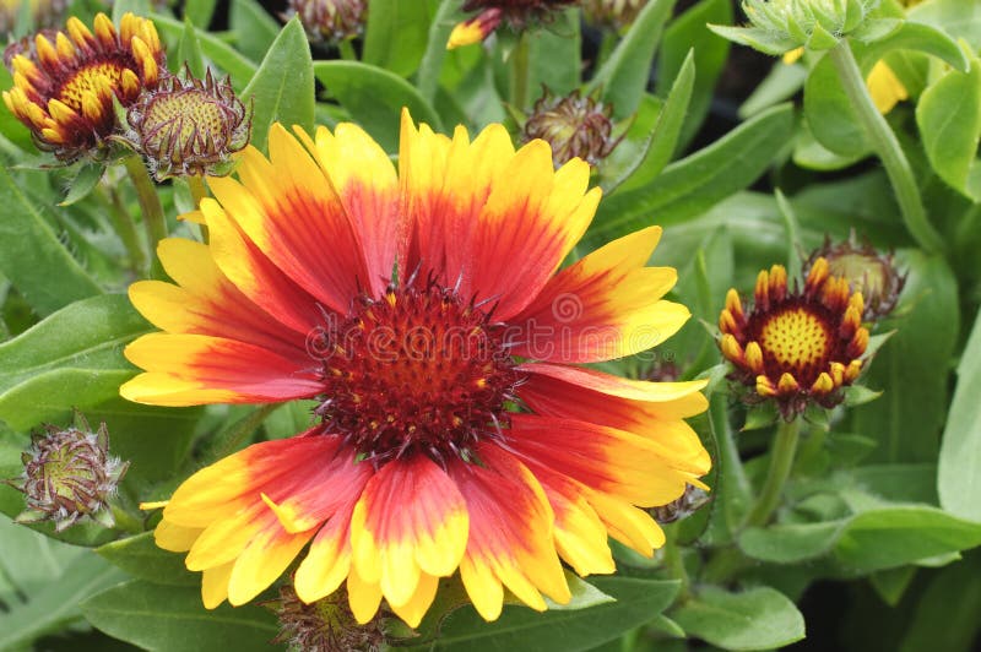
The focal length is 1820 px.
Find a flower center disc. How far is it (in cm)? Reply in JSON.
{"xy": [416, 375], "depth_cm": 23.0}
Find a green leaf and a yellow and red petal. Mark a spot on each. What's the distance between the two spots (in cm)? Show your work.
Green leaf: at (914, 365), depth ≈ 29.1 cm
Yellow and red petal: at (212, 373), depth ≈ 21.6 cm
Offset across the image ≈ 10.1 cm
Depth offset = 29.1 - 21.6 = 7.5 cm
Straight-line distance = sqrt(offset across the image^2 + depth offset^2) = sqrt(10.1^2 + 7.5^2) = 12.6 cm
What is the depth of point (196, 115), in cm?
22.1
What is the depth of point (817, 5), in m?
0.24
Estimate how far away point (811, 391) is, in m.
0.24
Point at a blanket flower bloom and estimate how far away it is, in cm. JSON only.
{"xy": [415, 373], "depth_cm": 23.0}
